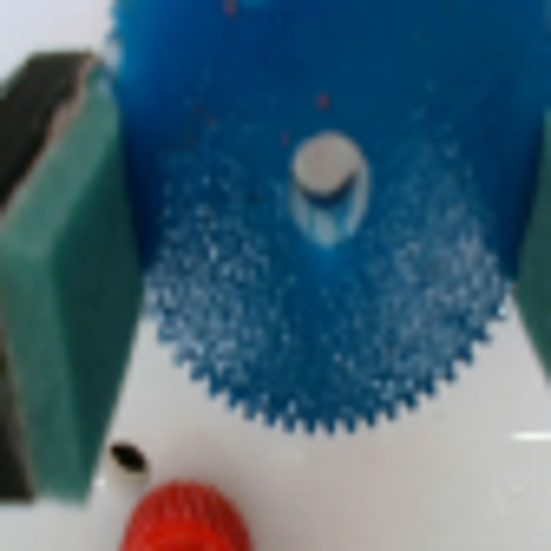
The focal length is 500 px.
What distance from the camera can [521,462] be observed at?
36.9 cm

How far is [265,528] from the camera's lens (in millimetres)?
369

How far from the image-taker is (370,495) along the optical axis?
0.367m

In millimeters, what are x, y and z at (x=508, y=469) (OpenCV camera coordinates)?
(188, 158, 370)

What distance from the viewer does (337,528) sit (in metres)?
0.374

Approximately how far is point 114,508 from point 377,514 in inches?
8.16

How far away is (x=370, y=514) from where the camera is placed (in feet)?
1.226

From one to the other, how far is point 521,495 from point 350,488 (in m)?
0.155

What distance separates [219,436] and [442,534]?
8.49 inches

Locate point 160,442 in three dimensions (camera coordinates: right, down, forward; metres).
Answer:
(-0.084, 0.119, 0.339)

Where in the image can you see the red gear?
[180, 521]

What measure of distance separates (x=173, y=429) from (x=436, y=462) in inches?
7.90

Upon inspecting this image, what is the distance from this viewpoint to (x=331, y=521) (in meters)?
0.372

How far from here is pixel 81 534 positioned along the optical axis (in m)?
0.354

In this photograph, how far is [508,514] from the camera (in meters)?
0.386

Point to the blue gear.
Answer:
(311, 311)
